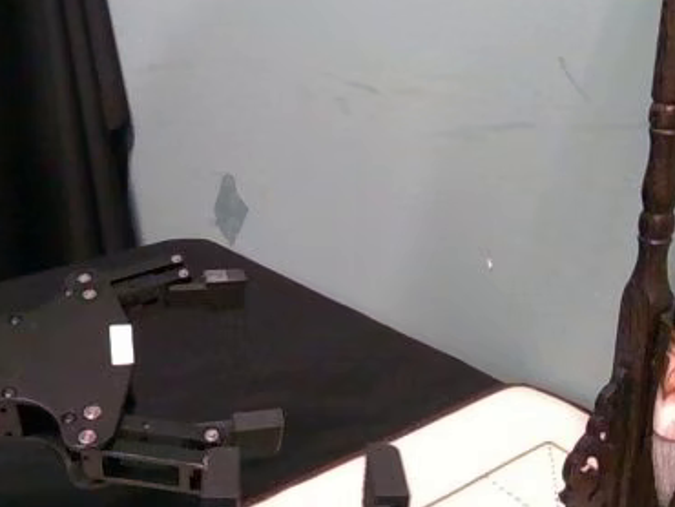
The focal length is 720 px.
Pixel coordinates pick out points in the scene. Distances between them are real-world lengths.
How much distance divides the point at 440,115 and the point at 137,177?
496mm

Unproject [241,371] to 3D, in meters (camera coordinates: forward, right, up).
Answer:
(0.496, -0.067, -0.082)

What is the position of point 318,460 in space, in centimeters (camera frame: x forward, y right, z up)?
(40.2, -1.1, -11.5)

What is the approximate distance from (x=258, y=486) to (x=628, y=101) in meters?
0.277

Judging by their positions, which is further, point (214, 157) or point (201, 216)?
point (201, 216)

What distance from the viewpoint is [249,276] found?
65.3 centimetres

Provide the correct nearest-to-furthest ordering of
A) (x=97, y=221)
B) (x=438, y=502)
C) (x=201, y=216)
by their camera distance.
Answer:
(x=438, y=502) < (x=201, y=216) < (x=97, y=221)

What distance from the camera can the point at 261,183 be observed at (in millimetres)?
650

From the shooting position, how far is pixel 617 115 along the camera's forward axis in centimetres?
38.3

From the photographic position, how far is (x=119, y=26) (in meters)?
0.798

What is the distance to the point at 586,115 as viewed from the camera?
39.6 cm

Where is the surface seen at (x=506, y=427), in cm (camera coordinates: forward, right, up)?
(42.5, 9.6, -10.1)

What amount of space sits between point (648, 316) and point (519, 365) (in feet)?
0.658

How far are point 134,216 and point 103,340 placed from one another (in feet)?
2.172

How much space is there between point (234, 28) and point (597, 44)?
1.119 feet

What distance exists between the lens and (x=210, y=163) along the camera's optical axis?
0.712 meters

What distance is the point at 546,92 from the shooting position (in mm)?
410

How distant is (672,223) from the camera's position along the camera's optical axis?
0.268m

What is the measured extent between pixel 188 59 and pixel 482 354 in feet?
1.346

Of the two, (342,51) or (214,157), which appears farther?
(214,157)

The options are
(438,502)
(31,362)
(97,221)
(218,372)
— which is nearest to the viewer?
(31,362)

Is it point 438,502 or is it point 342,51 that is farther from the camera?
point 342,51

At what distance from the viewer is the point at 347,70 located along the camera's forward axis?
20.84 inches
